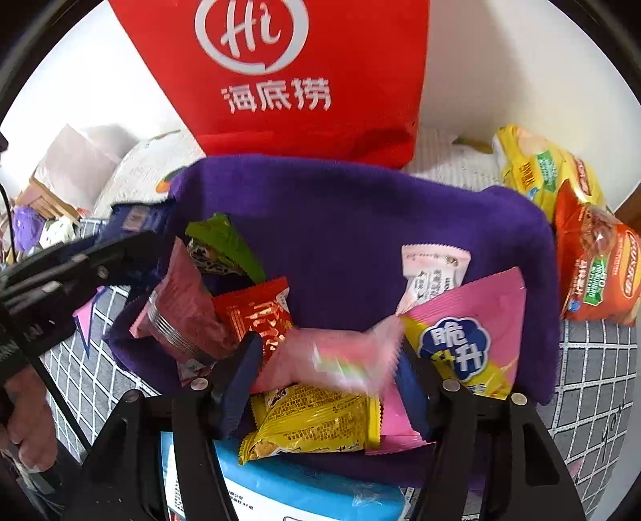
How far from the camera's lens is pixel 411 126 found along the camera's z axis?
158 mm

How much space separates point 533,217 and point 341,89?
0.578 feet

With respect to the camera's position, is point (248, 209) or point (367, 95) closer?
point (367, 95)

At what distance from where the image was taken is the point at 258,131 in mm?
192

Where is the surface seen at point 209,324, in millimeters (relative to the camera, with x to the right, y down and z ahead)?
(-74, 33, 143)

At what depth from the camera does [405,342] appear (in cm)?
10.5

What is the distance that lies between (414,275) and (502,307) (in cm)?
6.6

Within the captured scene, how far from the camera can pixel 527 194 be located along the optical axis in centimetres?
15.7

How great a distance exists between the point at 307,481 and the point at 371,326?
0.358 feet

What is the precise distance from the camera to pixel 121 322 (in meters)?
0.15

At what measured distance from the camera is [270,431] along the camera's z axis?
100 millimetres

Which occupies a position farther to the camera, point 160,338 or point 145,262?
point 160,338

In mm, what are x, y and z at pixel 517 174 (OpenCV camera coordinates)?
(186, -95, 170)

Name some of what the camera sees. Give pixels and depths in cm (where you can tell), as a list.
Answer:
- pale pink packet (333, 357)
- pink-and-yellow packet (469, 341): 10.4 cm
- purple cloth (353, 225): 19.2 cm
- orange bag (597, 269)

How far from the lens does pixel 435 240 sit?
17.6 centimetres

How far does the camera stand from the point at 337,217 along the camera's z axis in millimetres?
195

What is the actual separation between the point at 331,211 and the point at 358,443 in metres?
0.17
